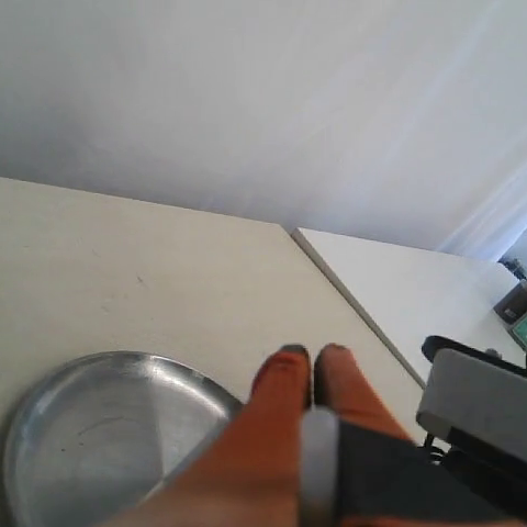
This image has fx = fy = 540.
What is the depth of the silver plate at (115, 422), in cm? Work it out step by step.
Physical size ≈ 12.5 cm
Opposite edges: (59, 370), (149, 491)
Size in pixels = sqrt((149 - 59)^2 + (491 - 370)^2) = 151 px
Distance from the camera = focal length * physical size / size in pixels = 540 * 12.5 / 151 = 44.7 cm
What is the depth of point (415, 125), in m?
1.220
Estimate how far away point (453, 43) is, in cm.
110.9
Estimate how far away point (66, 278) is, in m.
0.576
